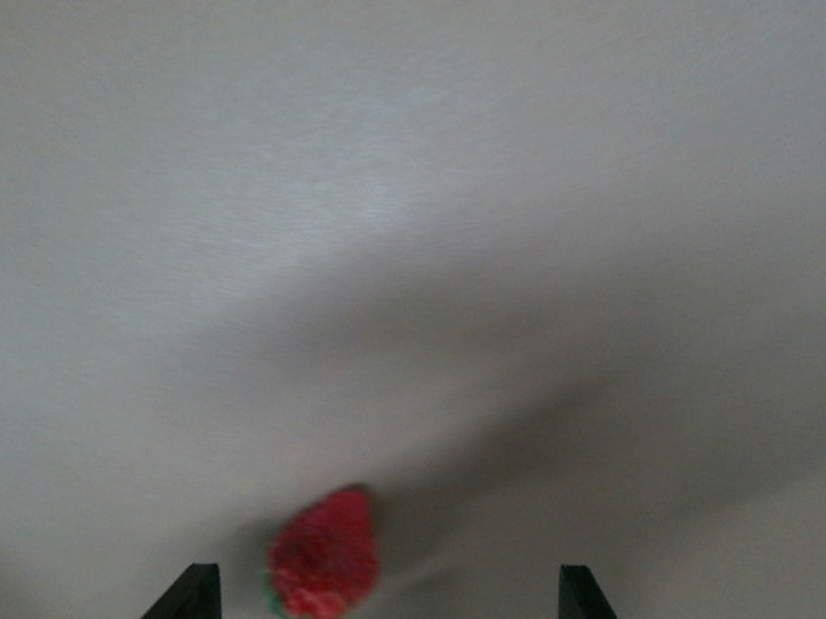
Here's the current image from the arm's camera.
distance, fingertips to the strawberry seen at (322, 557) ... 2 centimeters
